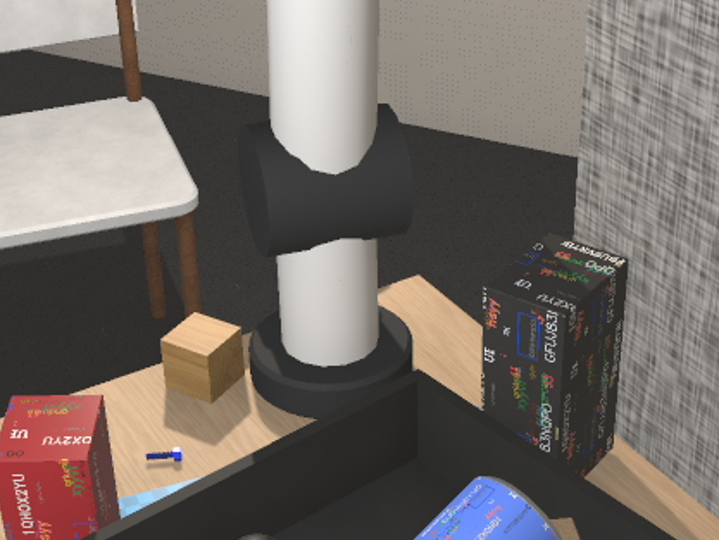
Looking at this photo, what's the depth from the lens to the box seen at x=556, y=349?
~41.4 in
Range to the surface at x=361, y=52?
~42.6 in
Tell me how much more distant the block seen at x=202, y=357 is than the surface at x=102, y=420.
~6.9 in
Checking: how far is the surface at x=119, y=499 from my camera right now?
~45.0 in
